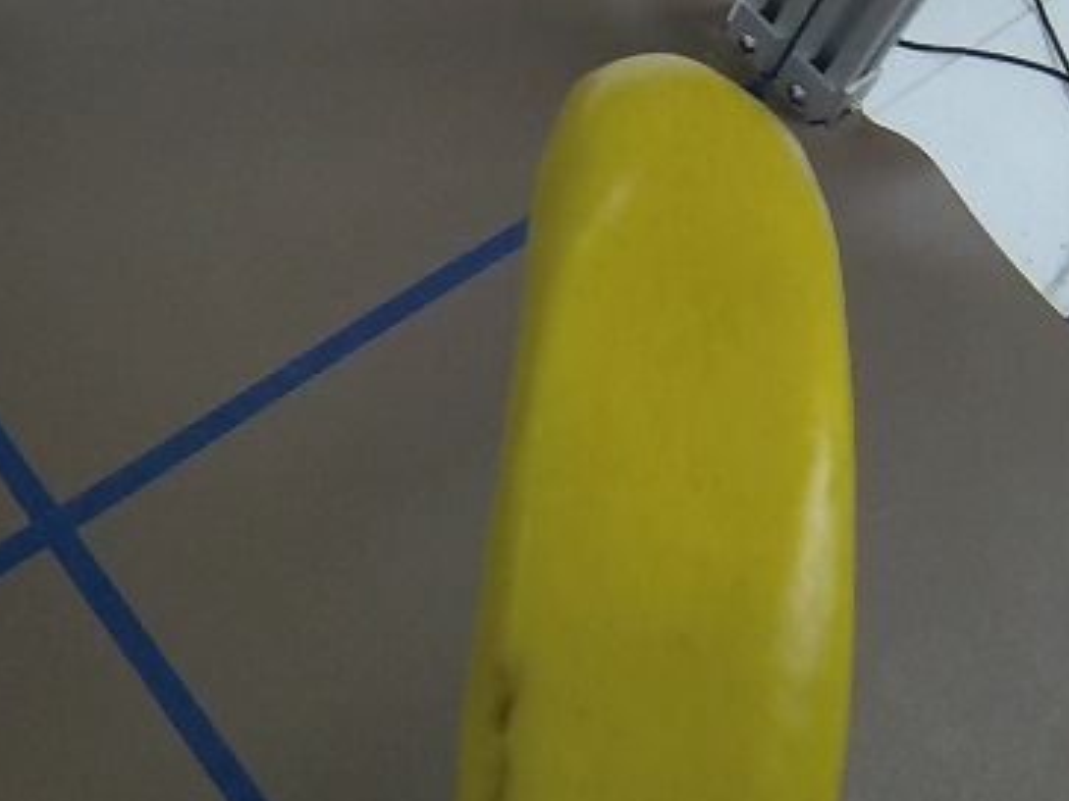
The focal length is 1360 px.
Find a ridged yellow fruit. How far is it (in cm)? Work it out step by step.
Pixel: (658, 702)
Opposite edges: (490, 549), (851, 589)
Size in the image = sqrt((851 - 490)^2 + (589 - 549)^2) = 363 px
Actual size ≈ 3.2 cm
Depth = focal length * actual size / size in the image = 1360 * 3.2 / 363 = 12.0 cm
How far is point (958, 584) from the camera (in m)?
0.521
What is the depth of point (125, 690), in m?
0.437
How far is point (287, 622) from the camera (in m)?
0.459
